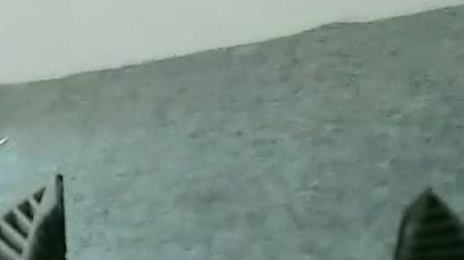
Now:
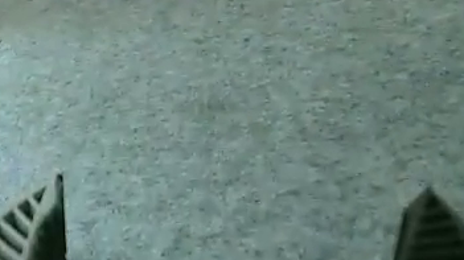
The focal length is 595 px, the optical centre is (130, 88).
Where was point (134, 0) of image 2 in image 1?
[132, 97]
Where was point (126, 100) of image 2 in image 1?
[129, 195]
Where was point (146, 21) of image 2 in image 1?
[144, 117]
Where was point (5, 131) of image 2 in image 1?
hidden
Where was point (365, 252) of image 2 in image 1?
out of view
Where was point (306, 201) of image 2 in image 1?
out of view
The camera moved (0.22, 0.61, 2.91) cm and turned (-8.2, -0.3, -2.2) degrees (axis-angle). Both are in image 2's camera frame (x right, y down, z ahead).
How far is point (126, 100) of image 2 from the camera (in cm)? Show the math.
Match in image 1: (129, 195)
Lens distortion: small
With the camera's turn undone = (129, 195) rotated by (8.2, 0.3, 2.2) degrees = (130, 109)
Parallax in y = 109 - 100 = 9 px, too small to triangulate
Depth by eye ≈ 40.1 cm
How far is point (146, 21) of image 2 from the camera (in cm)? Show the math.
Match in image 1: (144, 117)
Lens distortion: small
With the camera's turn undone = (144, 117) rotated by (8.2, 0.3, 2.2) degrees = (148, 32)
Parallax in y = 32 - 21 = 11 px
Pixels from centre = 32 - 88 = -56 px
Depth = (focal length × move down - pixels from centre × move ahead) / parallax = (595 × 0.61 - (-56) × 2.91) / 11 = (362.95 - (-162.96)) / 11 = 525.91 / 11 = 47.8 cm
